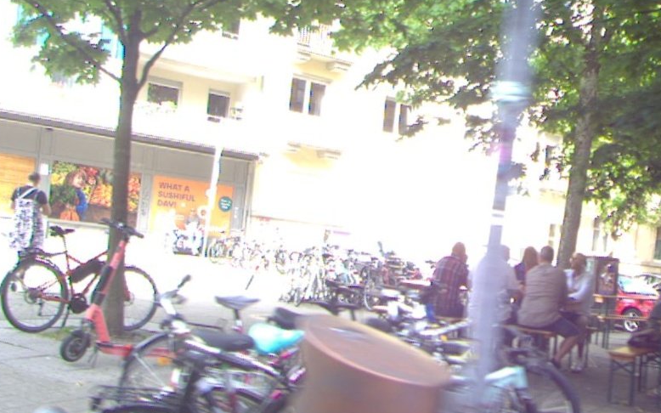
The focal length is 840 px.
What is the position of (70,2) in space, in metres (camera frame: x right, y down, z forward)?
(-2.71, -2.08, 9.62)

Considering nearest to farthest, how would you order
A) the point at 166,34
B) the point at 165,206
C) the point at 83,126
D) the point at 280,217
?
the point at 166,34 < the point at 83,126 < the point at 165,206 < the point at 280,217

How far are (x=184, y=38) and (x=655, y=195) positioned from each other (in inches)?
233

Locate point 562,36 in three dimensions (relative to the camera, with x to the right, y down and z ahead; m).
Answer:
(0.51, -0.36, 1.80)

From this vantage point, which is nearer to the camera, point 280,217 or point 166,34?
point 166,34

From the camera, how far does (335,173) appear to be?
106 feet

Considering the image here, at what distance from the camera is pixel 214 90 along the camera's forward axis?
31537mm

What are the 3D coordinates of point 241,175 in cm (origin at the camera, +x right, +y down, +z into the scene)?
(-297, -100, 3043)

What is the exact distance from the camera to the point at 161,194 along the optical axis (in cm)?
2918

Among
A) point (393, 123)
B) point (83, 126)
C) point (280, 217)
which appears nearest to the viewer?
point (83, 126)

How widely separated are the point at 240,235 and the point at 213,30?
61.1 ft

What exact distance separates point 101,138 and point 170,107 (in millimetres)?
2344

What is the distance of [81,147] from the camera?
92.1 feet

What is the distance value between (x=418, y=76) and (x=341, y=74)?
2323 centimetres

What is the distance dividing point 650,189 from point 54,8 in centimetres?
706

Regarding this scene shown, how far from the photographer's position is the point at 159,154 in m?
29.2

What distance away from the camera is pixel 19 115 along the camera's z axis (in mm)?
25611

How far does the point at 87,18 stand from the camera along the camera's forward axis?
1028 centimetres

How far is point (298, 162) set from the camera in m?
31.5

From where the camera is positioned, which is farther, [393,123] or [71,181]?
[393,123]

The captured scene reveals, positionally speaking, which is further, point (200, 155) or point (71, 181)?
point (200, 155)

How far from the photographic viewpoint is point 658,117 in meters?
5.60

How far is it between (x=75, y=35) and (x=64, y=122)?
18451 mm
